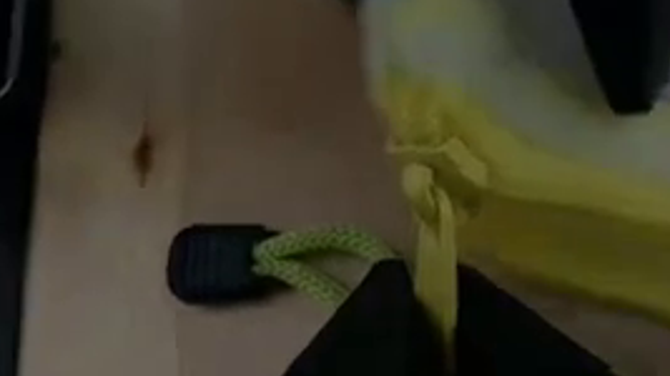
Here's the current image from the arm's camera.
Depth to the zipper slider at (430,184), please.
Its depth is about 9.9 cm.
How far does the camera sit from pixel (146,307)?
Maybe 13.6 cm.
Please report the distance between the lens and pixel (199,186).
About 13.9 cm.
